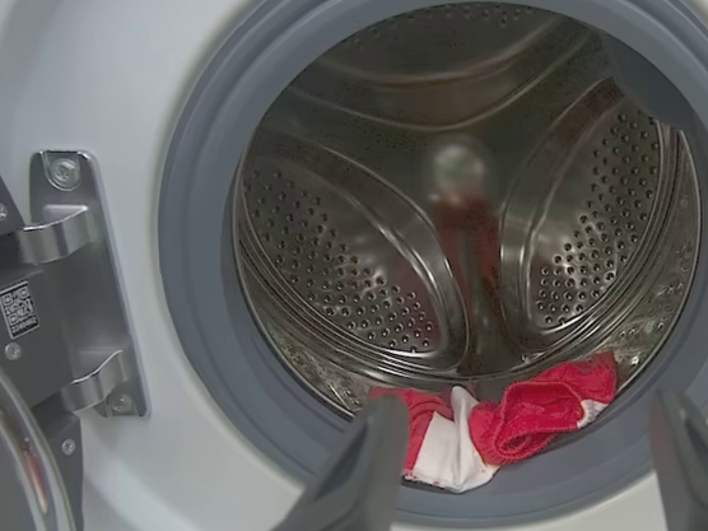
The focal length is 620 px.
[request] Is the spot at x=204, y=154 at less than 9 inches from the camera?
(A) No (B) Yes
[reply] (A)
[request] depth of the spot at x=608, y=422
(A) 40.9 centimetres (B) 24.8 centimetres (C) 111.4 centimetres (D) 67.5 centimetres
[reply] (A)
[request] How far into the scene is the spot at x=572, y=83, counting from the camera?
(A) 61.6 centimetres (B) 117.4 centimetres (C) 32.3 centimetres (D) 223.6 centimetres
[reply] (A)
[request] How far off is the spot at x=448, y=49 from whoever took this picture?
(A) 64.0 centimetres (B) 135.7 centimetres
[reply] (A)
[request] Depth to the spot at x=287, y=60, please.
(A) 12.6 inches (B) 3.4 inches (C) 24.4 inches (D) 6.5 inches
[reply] (A)
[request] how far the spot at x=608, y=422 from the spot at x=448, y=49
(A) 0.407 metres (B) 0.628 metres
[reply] (A)
